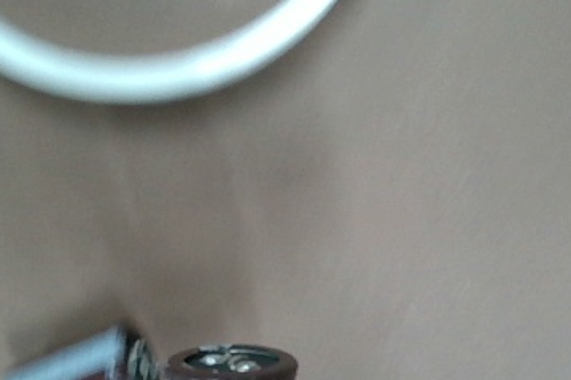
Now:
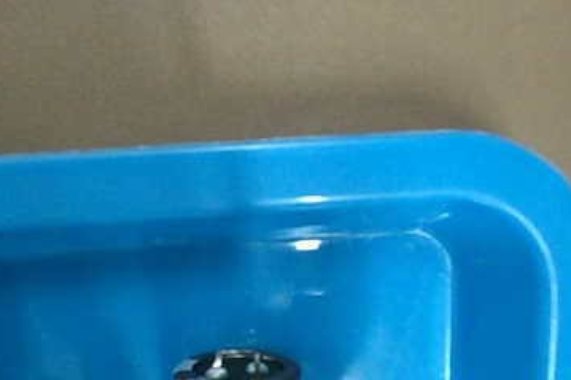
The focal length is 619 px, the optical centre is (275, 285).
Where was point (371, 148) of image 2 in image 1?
out of view
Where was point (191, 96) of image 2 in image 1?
out of view
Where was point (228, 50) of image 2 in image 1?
out of view
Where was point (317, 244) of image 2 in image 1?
out of view
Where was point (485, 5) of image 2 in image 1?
out of view
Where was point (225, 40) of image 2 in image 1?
out of view
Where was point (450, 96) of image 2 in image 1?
out of view
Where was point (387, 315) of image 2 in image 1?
out of view
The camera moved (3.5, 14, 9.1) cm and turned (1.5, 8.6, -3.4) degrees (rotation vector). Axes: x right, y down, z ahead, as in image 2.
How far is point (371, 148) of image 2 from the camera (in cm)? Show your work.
Same point in image 1: out of view, so can't triangulate
Depth by eye ≈ 12.0 cm
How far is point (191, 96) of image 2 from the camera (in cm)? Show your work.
Same point in image 1: out of view, so can't triangulate
Depth by eye ≈ 14.7 cm
